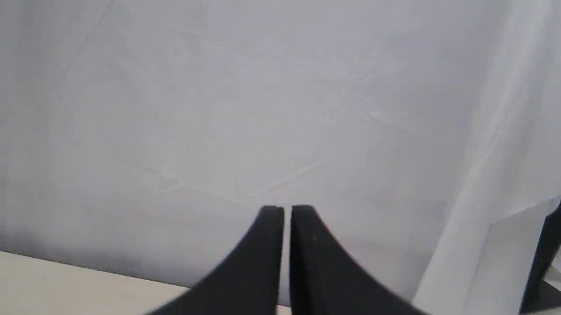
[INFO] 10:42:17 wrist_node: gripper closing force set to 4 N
Question: Using depth, how far is the surface at (0,123) from the spot at (543,267)? Use millimetres.
Answer: Approximately 996 mm

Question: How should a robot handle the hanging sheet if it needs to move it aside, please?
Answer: Gently, without pulling or snagging it.

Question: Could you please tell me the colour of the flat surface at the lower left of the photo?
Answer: It is a pale beige colour.

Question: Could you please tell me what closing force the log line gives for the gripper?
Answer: 4 N

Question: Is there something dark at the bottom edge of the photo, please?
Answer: Yes, there is.

